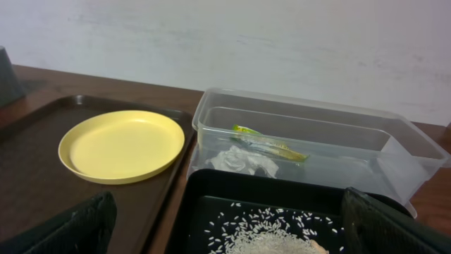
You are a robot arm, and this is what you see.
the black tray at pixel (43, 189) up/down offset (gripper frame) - Down: 12cm.
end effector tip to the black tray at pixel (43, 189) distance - 31cm.
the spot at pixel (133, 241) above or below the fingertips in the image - Below.
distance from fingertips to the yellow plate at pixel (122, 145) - 33cm.
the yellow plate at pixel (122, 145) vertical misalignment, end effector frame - Down: 12cm.
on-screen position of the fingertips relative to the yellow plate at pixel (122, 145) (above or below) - Below.
